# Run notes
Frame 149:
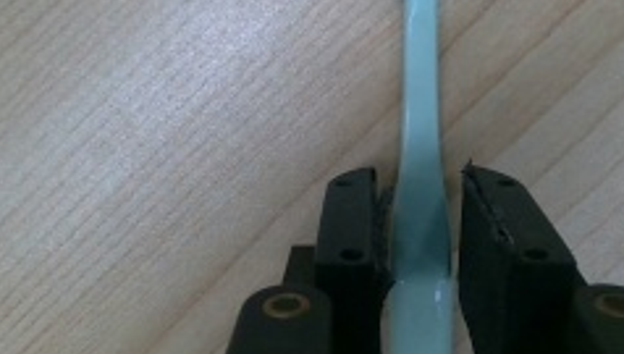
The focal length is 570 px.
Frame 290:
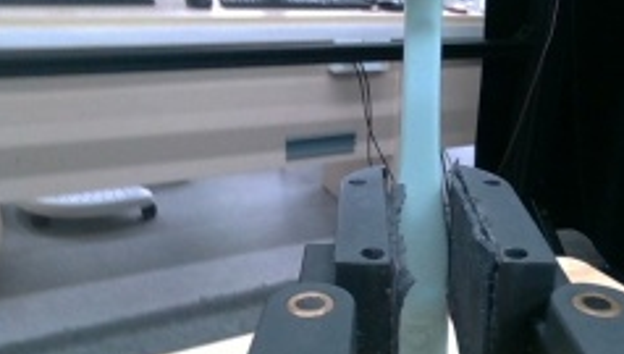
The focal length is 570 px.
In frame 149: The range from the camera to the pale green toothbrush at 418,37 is 10 centimetres.
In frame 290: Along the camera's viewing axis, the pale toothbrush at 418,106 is 10 centimetres out.
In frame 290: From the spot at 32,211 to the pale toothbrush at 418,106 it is 210 centimetres.
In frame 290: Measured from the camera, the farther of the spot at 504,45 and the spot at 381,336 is the spot at 504,45.
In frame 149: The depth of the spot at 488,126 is 11 centimetres.
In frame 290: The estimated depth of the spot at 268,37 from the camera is 124 centimetres.
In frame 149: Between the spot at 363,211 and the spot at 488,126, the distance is 4 centimetres.
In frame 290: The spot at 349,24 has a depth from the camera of 141 centimetres.
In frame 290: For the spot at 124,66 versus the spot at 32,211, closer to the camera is the spot at 124,66.
